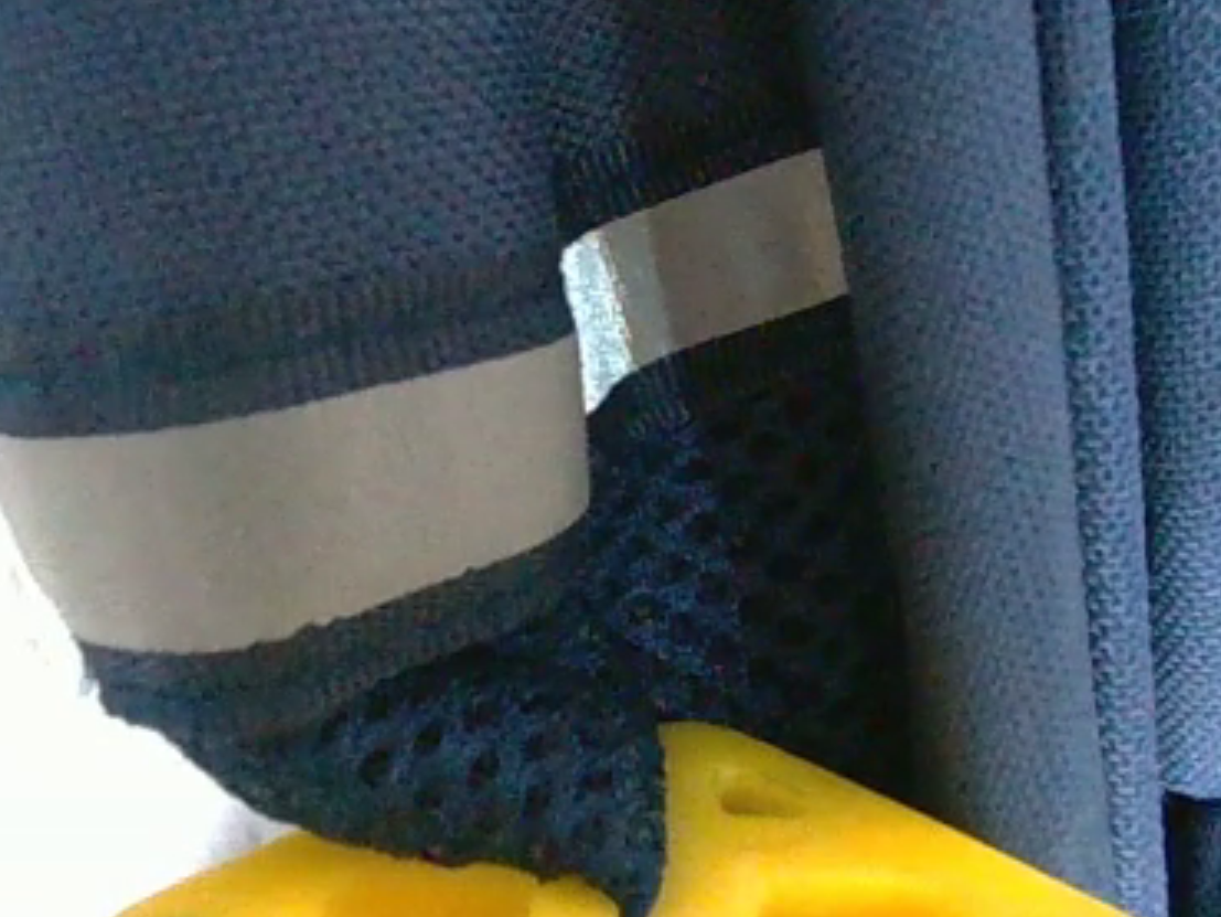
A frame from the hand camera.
The real-world length of the grey reflective strip seen at (246,531) comes to approximately 2.7 cm.
Looking through the camera, the grey reflective strip seen at (246,531) is about 5.9 cm away.
